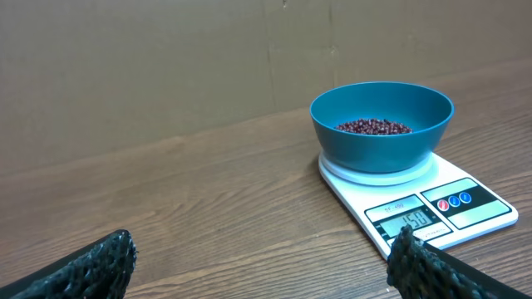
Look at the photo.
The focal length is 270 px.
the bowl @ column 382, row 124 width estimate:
5.4 in
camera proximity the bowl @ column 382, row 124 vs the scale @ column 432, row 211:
the scale
